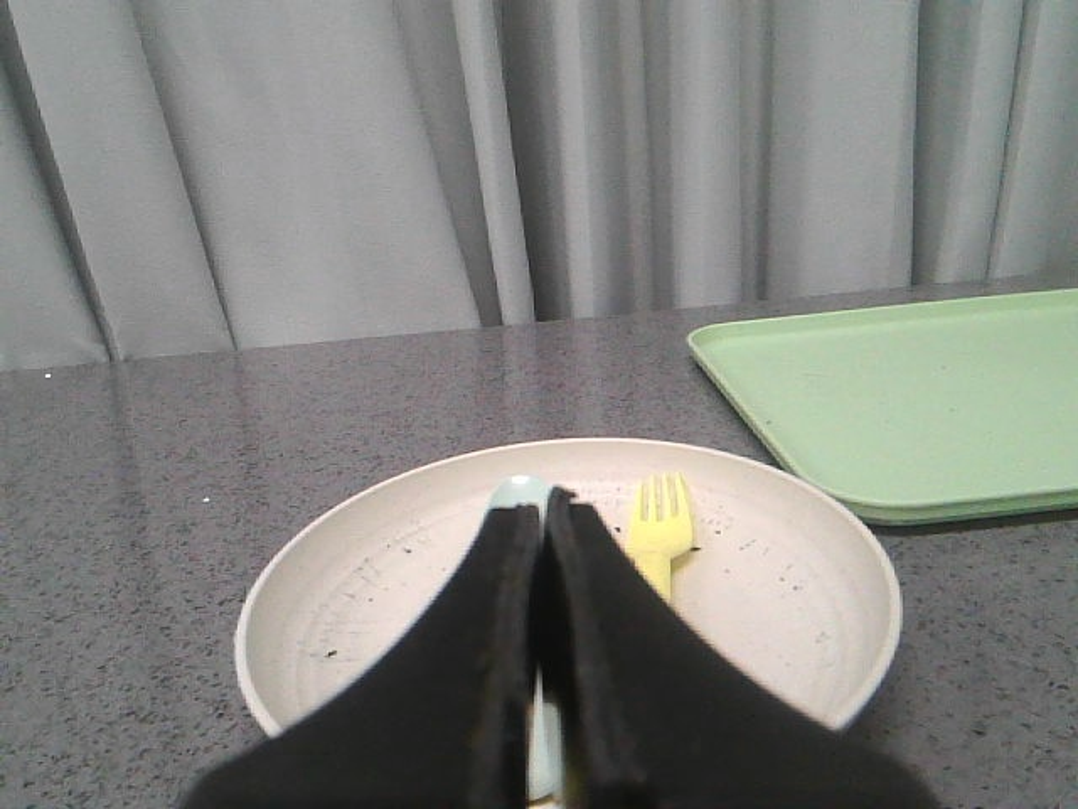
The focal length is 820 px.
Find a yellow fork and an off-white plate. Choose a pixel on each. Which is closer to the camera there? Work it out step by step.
Yellow fork: pixel (661, 518), depth ≈ 32.1 cm
Off-white plate: pixel (789, 595), depth ≈ 27.7 cm
Compare the depths: 27.7 < 32.1
Answer: off-white plate
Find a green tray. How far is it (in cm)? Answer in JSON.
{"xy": [910, 396], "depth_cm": 43.6}
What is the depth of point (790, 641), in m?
0.258
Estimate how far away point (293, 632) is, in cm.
26.5
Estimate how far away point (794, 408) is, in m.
0.436
